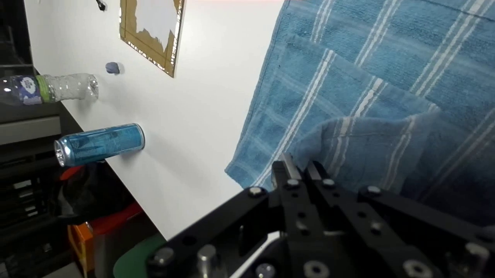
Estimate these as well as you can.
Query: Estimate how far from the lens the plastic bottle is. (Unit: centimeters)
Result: Roughly 68.7 centimeters
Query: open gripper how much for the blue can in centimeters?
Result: Roughly 6.6 centimeters
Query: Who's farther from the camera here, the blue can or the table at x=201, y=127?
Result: The blue can
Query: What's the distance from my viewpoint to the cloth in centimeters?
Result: Roughly 22.0 centimeters
